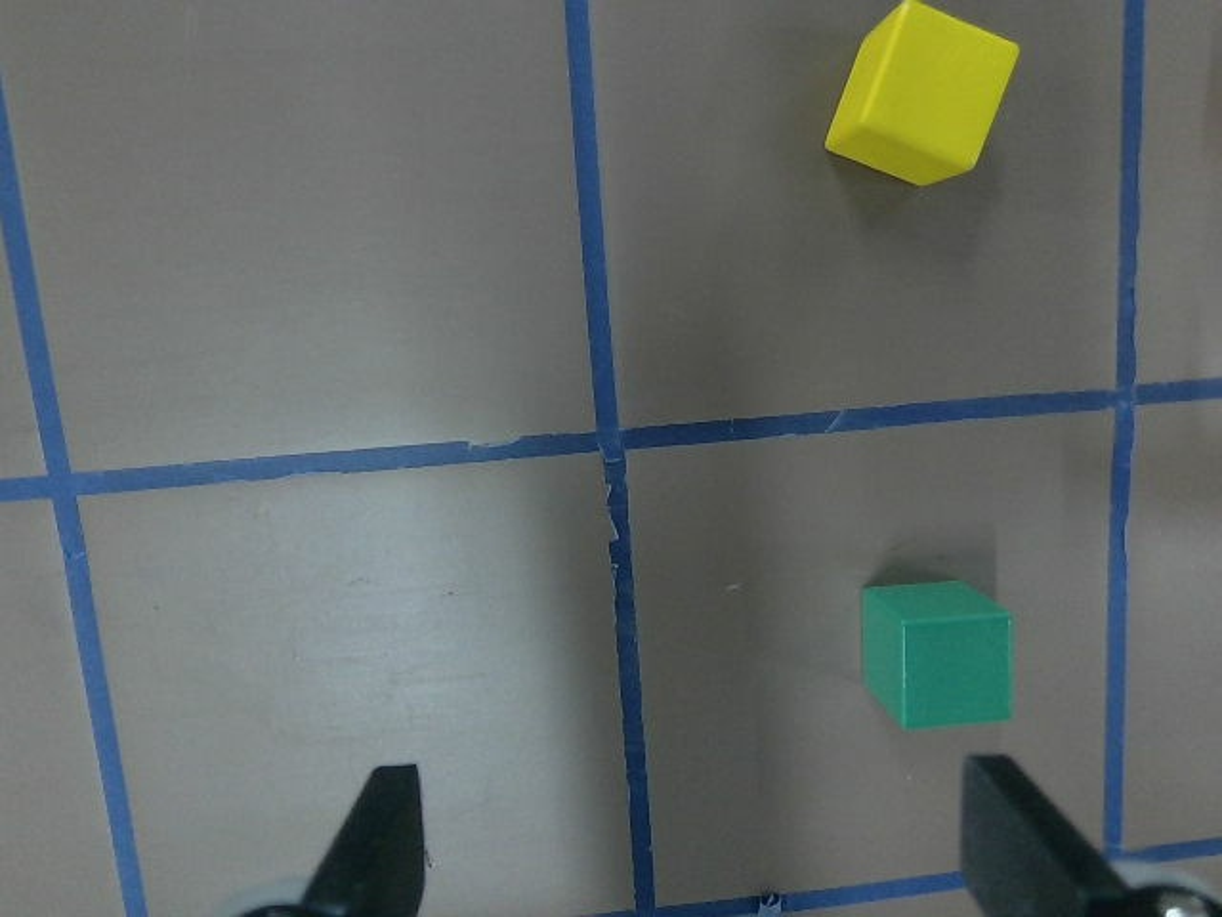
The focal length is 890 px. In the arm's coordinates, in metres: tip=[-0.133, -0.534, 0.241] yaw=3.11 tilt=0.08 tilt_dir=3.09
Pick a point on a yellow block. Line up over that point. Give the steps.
Yellow block: at (930, 75)
Spot straight below the gripper: (603, 528)
Gap right in the picture ≈ 0.125 m
Gap up in the picture ≈ 0.180 m
Picture right, in the arm's axes = (cos(yaw), sin(yaw)) = (cos(3.11), sin(3.11)) = (-1.000, 0.032)
Picture up, in the arm's axes = (-sin(yaw), cos(yaw)) = (-0.032, -1.000)
Move = gap right × picture right + gap up × picture up = 0.125 × (-1.000, 0.032) + 0.180 × (-0.032, -1.000) = (-0.131, -0.176) m
Target = tip + move = (-0.133, -0.534) + (-0.131, -0.176) = (-0.264, -0.710) m
Length of the move = √((-0.131)² + (-0.176)²) = 0.219 m
Lined up before moving (within 0.02 m)? 0.219 ≥ 0.02, so no
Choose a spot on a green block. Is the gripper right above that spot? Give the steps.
Green block: at (936, 639)
Spot straight below the gripper: (603, 528)
Gap right in the picture ≈ 0.135 m
Gap up in the picture ≈ -0.043 m
Picture right, in the arm's axes = (cos(yaw), sin(yaw)) = (cos(3.11), sin(3.11)) = (-1.000, 0.032)
Picture up, in the arm's axes = (-sin(yaw), cos(yaw)) = (-0.032, -1.000)
Move = gap right × picture right + gap up × picture up = 0.135 × (-1.000, 0.032) + (-0.043) × (-0.032, -1.000) = (-0.134, 0.047) m
Target = tip + move = (-0.133, -0.534) + (-0.134, 0.047) = (-0.267, -0.487) m
Length of the move = √((-0.134)² + 0.047²) = 0.142 m
Lined up (within 0.02 m)? 0.142 ≥ 0.02, so no
